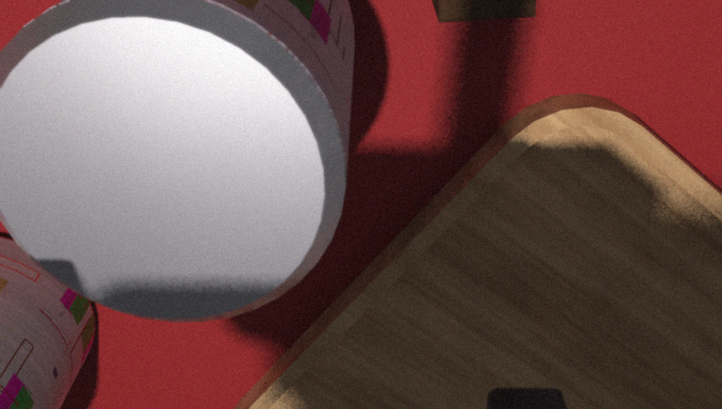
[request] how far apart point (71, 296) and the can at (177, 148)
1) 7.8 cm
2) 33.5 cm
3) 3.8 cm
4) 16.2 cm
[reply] 4)
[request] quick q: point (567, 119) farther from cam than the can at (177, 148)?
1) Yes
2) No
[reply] 1)
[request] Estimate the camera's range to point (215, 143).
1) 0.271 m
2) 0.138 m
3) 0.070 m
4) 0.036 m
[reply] 2)
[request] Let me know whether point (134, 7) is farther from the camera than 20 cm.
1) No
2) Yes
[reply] 1)
